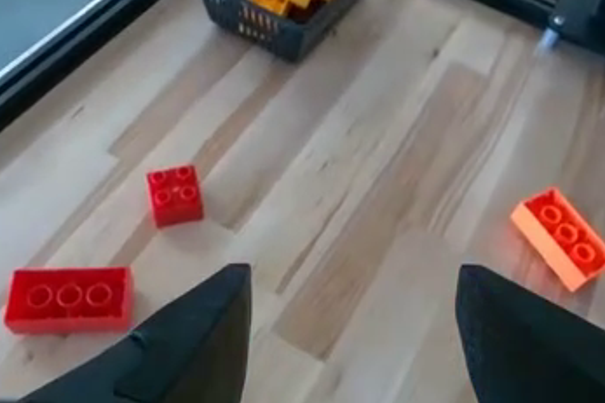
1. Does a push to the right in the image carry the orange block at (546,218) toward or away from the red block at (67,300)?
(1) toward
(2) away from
(2)
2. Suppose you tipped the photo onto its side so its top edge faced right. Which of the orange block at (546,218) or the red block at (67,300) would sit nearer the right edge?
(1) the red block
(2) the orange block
(2)
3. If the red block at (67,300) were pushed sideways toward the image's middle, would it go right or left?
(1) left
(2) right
(2)
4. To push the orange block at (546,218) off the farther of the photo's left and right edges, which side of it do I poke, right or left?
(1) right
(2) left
(1)
